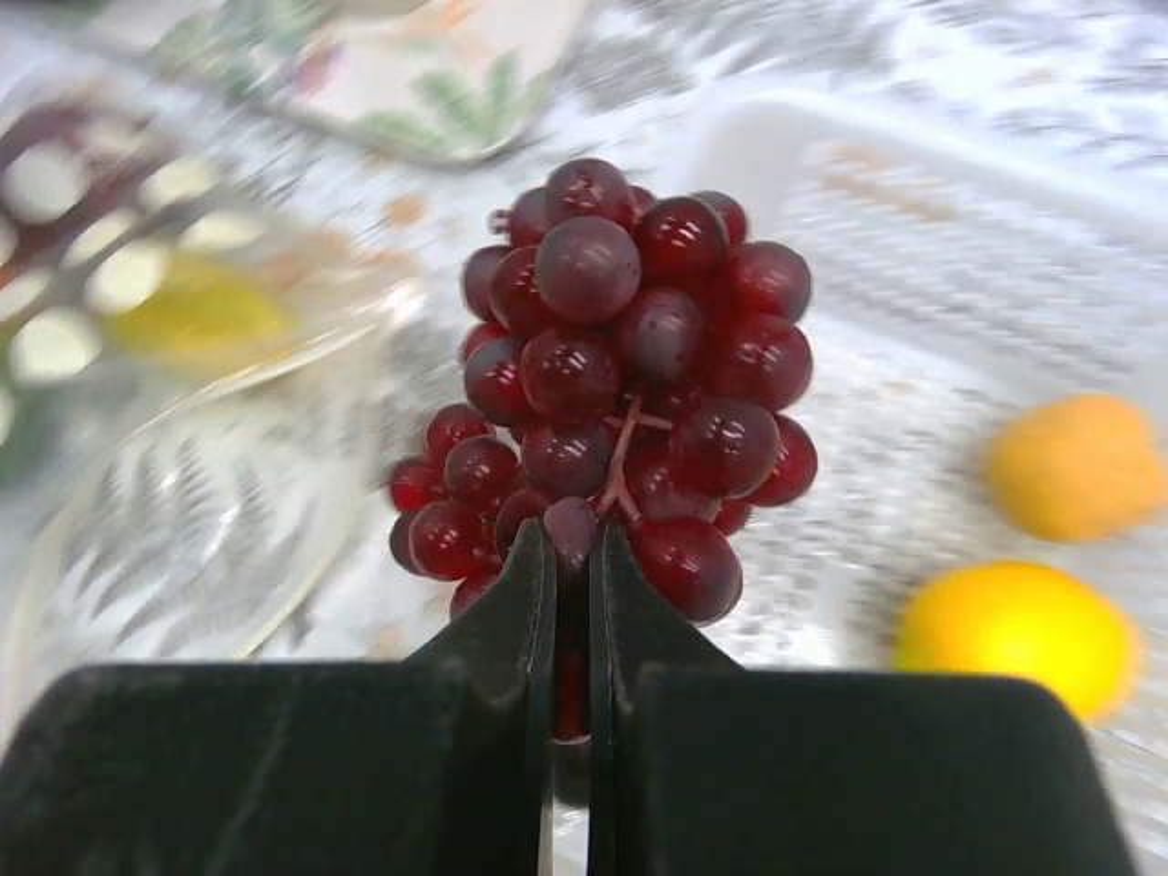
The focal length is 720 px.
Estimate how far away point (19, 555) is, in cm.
34.0
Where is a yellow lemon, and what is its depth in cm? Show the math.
Location: (1077, 469)
Edges: (1056, 402), (1094, 538)
Size in the image = sqrt((1094 - 1056)**2 + (538 - 402)**2) = 141 px
Actual size ~ 5.6 cm
Depth = focal length * actual size / size in the image = 720 * 5.6 / 141 = 28.6 cm
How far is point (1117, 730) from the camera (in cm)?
30.7
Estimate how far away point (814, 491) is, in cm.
33.3
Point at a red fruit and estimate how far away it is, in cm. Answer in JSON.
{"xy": [796, 466], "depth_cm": 15.0}
